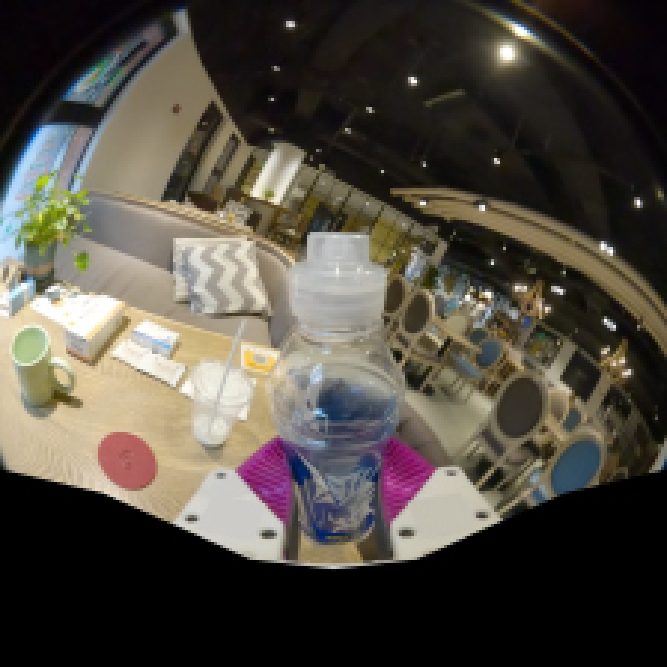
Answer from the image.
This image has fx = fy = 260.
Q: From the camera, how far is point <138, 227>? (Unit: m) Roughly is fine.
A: Approximately 1.07m.
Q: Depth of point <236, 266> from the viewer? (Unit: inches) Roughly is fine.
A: Depth: 46in.
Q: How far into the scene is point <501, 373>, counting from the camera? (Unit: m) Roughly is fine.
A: Maybe 4.11m.
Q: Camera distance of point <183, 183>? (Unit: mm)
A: Around 3192mm.
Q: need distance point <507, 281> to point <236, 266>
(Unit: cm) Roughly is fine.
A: I get 608cm.
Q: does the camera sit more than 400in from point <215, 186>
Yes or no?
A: no
